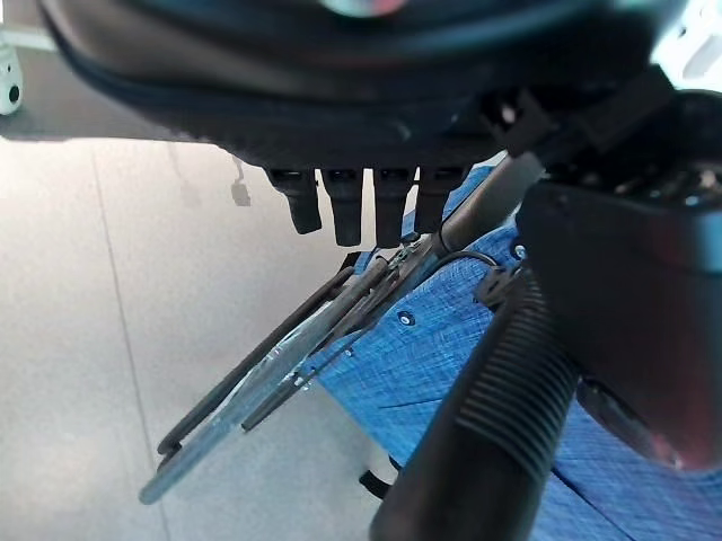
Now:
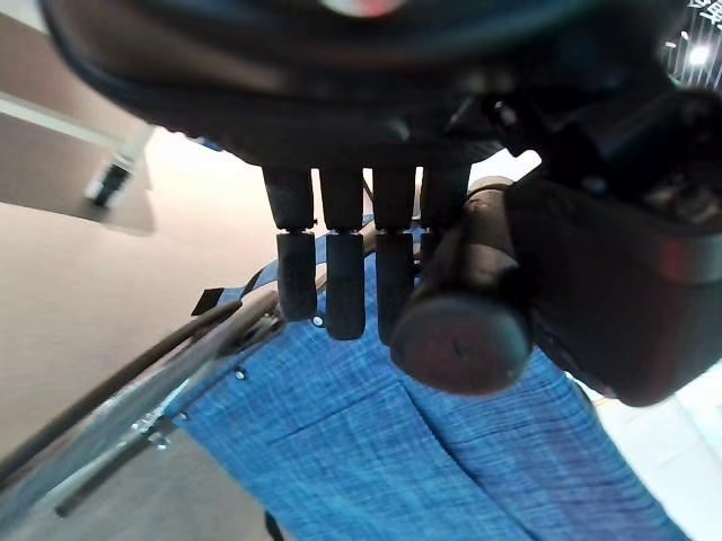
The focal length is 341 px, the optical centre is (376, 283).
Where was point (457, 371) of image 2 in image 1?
on the gripper
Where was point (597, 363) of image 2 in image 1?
on the gripper
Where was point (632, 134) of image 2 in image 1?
on the gripper
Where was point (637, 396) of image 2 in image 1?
on the gripper
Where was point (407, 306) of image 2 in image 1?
on the gripper
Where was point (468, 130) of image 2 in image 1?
on the gripper
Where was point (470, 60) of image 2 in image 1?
on the gripper
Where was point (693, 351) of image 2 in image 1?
on the gripper
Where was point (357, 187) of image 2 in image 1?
on the gripper
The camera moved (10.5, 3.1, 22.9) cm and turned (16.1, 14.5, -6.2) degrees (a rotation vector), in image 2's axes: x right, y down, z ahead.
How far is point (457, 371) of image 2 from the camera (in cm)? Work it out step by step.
Match in image 1: it moves with the camera, so can't triangulate
Depth by eye ≈ 7.5 cm
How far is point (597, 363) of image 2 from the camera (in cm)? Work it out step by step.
Match in image 1: it moves with the camera, so can't triangulate
Depth by eye ≈ 6.8 cm
